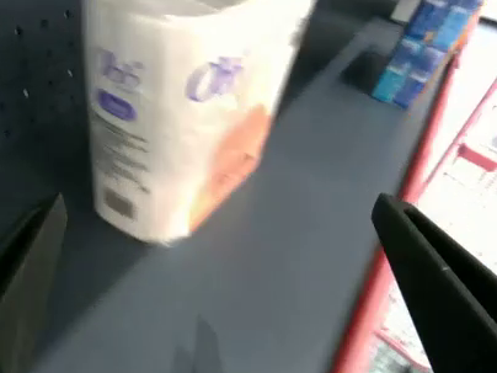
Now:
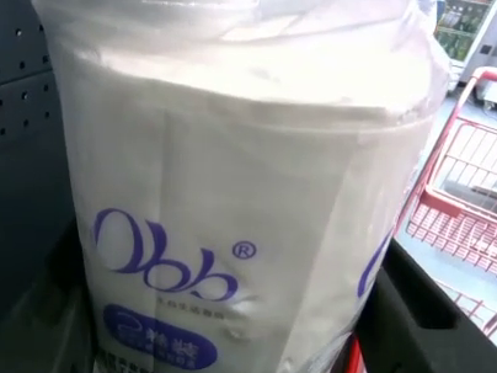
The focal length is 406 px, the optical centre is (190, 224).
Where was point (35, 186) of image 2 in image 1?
hidden
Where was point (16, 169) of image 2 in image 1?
hidden
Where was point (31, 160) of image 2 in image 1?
hidden
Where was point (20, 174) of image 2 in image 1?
hidden
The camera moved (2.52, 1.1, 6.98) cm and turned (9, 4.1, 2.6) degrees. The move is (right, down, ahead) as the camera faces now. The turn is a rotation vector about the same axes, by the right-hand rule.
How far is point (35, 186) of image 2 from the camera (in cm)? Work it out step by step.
In image 1: hidden, so can't triangulate
Estimated depth: about 31.5 cm
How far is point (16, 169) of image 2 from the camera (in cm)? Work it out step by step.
In image 1: hidden, so can't triangulate
Estimated depth: about 32.2 cm
